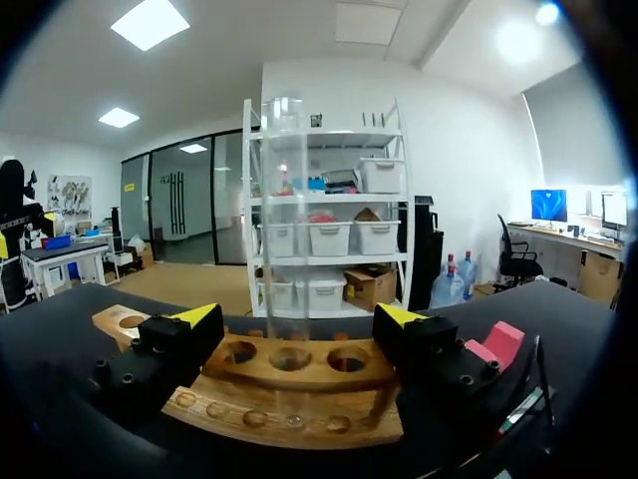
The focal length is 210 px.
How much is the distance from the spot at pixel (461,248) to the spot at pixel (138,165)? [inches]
Around 221.9 in.
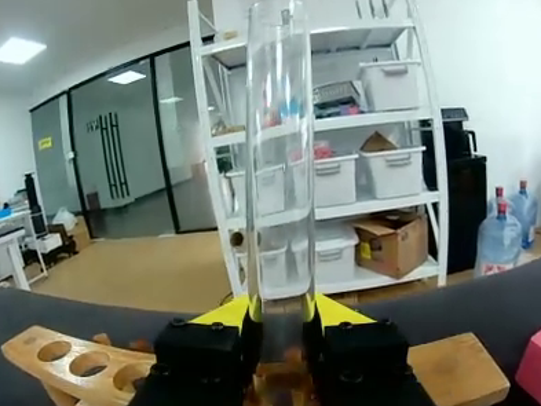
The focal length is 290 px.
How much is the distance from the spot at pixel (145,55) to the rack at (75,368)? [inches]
Around 150.5 in.
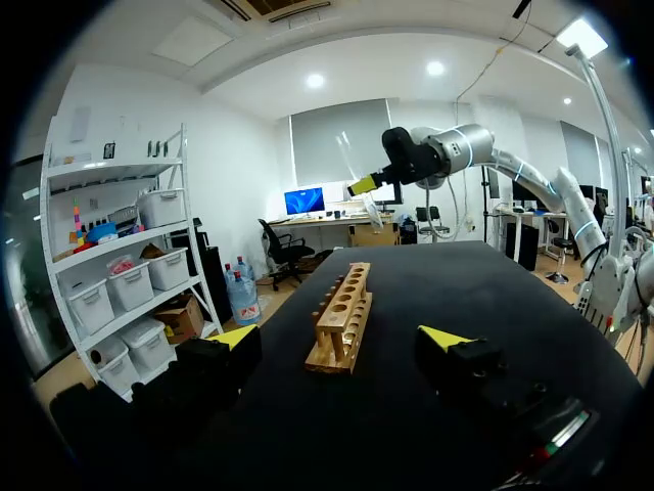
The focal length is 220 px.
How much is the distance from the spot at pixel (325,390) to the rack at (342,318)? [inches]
Around 4.0 in.
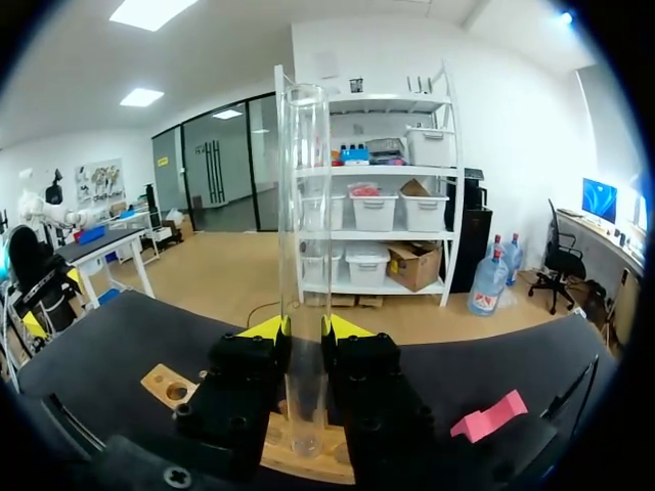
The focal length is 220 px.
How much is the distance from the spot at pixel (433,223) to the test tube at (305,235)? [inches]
Around 53.8 in.
